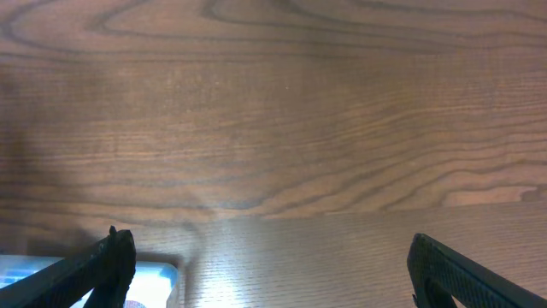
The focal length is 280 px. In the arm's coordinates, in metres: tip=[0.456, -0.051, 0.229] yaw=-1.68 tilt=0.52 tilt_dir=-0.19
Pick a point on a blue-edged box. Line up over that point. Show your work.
Blue-edged box: pixel (155, 278)
Going straight down, the gripper lands at: (262, 199)
Error right in the picture ≈ -0.114 m
Error up in the picture ≈ -0.081 m
Picture right, in the arm's axes = (cos(yaw), sin(yaw)) = (cos(-1.68), sin(-1.68)) = (-0.109, -0.994)
Picture up, in the arm's axes = (-sin(yaw), cos(yaw)) = (0.994, -0.109)
Move = error right × picture right + error up × picture up = -0.114 × (-0.109, -0.994) + (-0.081) × (0.994, -0.109) = (-0.068, 0.122) m
Target = tip + move = (0.456, -0.051) + (-0.068, 0.122) = (0.388, 0.071) m
Length of the move = √((-0.068)² + 0.122²) = 0.140 m
Lined up before the move (within 0.02 m)? 0.140 ≥ 0.02, so no
